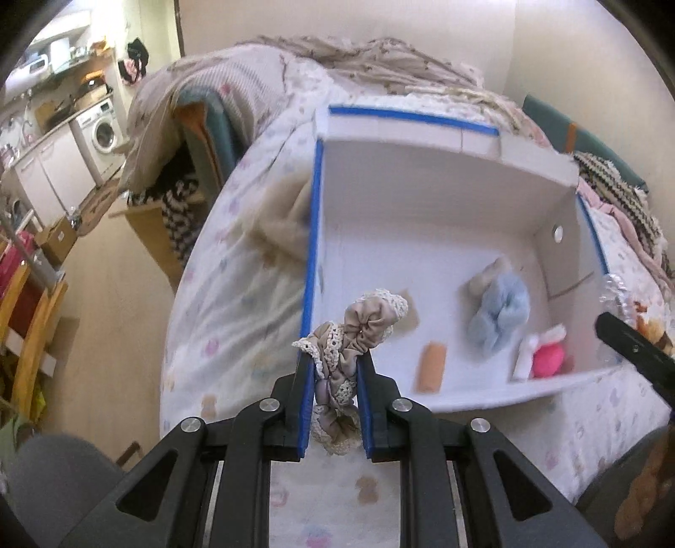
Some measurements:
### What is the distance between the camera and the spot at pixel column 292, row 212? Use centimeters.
~30.9 cm

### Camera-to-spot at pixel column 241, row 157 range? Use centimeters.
~49.5 cm

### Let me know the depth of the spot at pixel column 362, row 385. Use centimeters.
~9.3 cm

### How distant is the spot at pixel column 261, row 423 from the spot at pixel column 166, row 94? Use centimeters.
~63.4 cm

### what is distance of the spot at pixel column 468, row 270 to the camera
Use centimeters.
~29.5 cm

